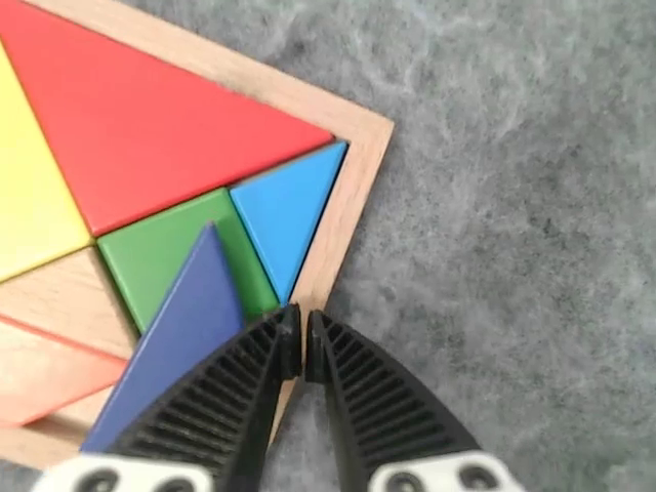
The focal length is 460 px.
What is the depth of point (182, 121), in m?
0.123
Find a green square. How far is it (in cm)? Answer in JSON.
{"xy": [145, 253], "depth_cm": 12.2}
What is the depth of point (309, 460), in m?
0.140
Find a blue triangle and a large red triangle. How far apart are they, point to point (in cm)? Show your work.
Blue triangle: at (279, 204), depth ≈ 12.8 cm
Large red triangle: at (145, 135), depth ≈ 12.2 cm
Offset across the image ≈ 3.9 cm
Depth offset = 12.8 - 12.2 = 0.6 cm
Total distance = √(offset across the image² + depth offset²) = √(3.9² + 0.6²) = 3.9 cm
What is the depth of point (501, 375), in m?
0.146
